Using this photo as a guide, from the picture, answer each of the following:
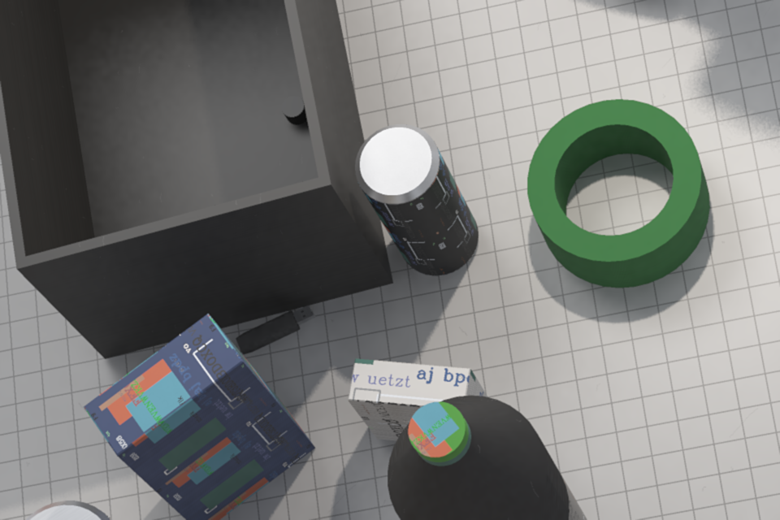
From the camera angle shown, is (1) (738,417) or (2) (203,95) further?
(2) (203,95)

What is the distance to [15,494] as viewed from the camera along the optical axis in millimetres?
1773

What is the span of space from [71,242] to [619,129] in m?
0.363

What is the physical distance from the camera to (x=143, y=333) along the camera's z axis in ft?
5.794

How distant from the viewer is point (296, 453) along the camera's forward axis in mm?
1726

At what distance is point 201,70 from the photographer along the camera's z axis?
1852mm

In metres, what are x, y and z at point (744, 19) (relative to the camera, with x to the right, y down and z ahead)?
(0.234, -0.159, 1.779)

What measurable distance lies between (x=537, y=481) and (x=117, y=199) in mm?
494

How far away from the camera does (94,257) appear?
64.78 inches

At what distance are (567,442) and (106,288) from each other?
1.002ft

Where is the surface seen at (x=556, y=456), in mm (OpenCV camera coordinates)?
(105, 124, 1700)

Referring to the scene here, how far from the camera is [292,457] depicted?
1726 mm

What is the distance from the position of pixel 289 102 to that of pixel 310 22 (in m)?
0.117

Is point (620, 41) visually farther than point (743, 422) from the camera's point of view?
Yes

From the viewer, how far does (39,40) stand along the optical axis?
181.6 cm

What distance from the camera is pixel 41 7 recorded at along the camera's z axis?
72.69 inches
